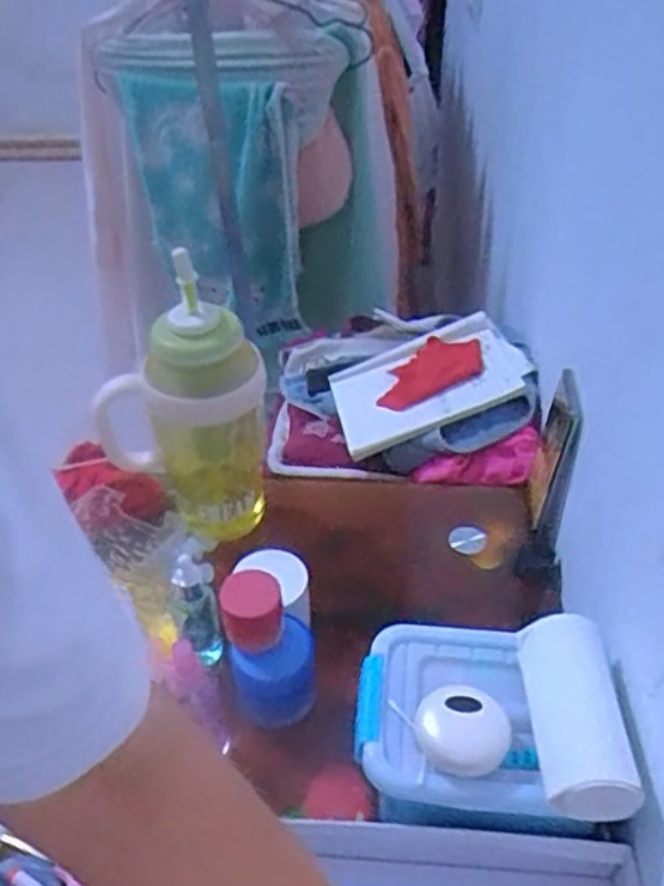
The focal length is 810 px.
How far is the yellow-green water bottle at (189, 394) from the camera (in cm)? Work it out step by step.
Opposite edges: (188, 251), (188, 527)
Real size ≈ 25.2 cm
Apparent size = 527 - 251 = 276 px
Depth = focal length * real size / apparent size = 810 * 25.2 / 276 = 74.0 cm
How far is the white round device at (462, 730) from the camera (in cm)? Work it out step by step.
Opposite edges: (414, 730), (512, 731)
Real size ≈ 6.4 cm
Apparent size = sqrt((512 - 414)^2 + (731 - 730)^2) = 98 px
Depth = focal length * real size / apparent size = 810 * 6.4 / 98 = 52.9 cm
